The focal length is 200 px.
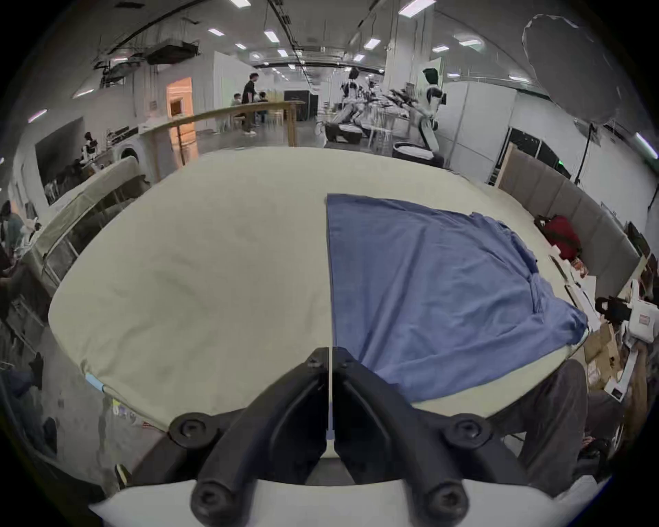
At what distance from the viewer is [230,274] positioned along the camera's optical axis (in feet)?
0.895

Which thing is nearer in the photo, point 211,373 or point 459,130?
point 211,373

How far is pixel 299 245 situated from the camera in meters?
0.332

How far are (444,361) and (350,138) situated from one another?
384.3cm

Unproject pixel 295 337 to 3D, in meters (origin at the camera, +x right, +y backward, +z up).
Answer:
(-0.040, -0.214, -0.085)

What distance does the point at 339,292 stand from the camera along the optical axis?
0.869 feet

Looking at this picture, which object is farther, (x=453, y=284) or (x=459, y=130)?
(x=459, y=130)

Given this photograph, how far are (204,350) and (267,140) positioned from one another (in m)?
4.503

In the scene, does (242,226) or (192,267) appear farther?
(242,226)

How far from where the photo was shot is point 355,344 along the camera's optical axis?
0.694 feet

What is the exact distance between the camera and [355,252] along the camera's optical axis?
0.328 meters

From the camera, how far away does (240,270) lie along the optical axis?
0.280 metres

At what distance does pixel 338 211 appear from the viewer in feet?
1.403

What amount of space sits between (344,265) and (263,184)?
0.392 meters

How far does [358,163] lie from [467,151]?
289.5cm

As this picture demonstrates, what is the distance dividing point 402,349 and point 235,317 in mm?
209

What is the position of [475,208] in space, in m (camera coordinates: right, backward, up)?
(0.554, -0.589, 0.212)

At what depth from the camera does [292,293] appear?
10.17 inches

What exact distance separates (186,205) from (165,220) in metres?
0.080

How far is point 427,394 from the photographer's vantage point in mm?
171

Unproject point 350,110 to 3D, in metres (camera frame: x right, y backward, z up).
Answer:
(0.387, -2.858, 2.831)

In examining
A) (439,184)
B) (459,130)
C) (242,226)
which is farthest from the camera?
(459,130)

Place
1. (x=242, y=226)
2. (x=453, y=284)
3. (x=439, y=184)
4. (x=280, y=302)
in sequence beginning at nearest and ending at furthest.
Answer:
(x=280, y=302)
(x=453, y=284)
(x=242, y=226)
(x=439, y=184)
